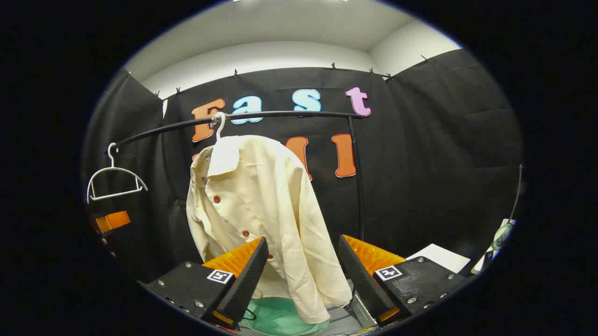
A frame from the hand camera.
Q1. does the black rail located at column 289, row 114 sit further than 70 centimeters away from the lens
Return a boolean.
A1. False

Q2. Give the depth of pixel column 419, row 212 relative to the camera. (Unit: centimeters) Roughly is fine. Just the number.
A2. 97

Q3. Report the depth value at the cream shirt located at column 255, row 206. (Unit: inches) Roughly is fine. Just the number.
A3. 12

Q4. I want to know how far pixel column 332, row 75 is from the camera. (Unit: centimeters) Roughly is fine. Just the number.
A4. 93

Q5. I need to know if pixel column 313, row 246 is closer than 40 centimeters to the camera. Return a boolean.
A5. True

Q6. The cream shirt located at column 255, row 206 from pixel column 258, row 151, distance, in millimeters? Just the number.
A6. 129

